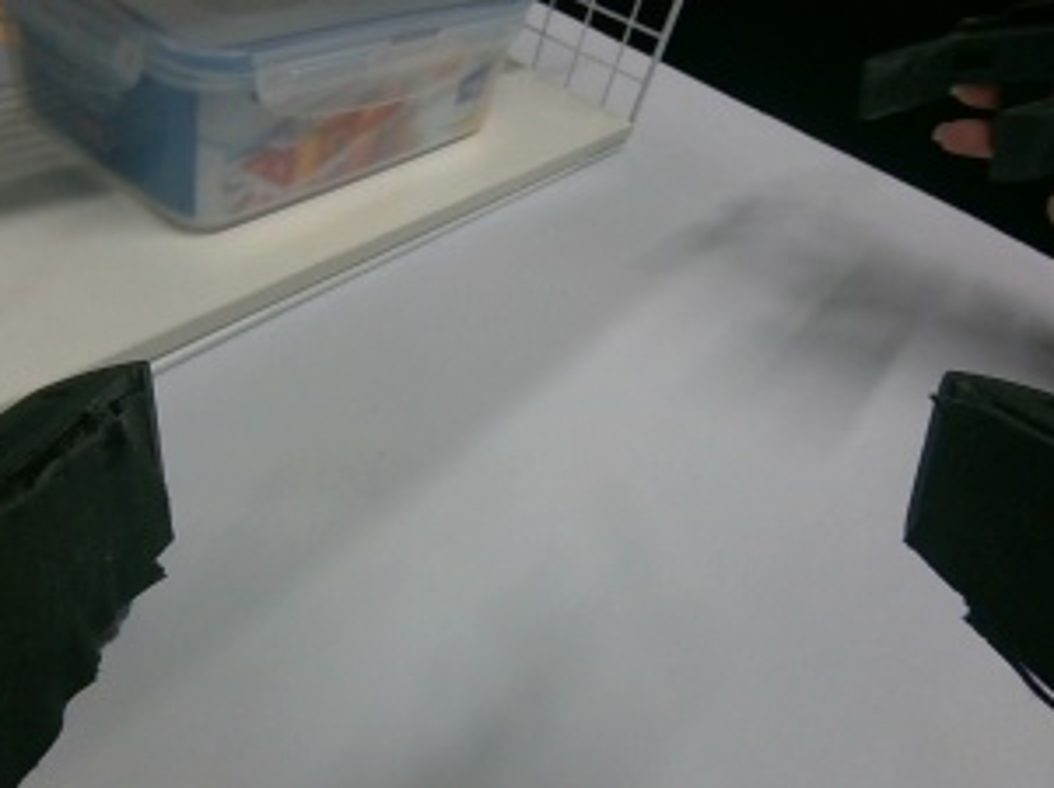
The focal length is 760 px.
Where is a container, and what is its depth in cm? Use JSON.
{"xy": [246, 71], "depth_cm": 23.2}
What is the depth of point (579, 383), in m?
0.280
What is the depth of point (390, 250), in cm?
30.8
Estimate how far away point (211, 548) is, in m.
0.196
